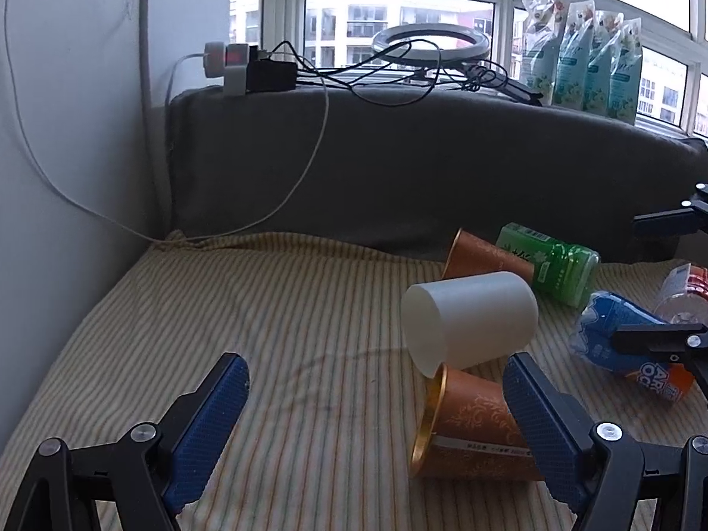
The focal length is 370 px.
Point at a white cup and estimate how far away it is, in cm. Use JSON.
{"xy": [457, 322], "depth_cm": 24.7}
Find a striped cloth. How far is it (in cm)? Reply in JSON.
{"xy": [311, 516], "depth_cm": 17.5}
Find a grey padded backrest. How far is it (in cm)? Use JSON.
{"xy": [394, 179], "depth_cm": 44.8}
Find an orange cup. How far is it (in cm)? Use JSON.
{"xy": [467, 438], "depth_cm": 17.0}
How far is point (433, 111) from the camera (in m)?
0.411
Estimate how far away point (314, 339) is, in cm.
31.7
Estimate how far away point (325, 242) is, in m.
0.461
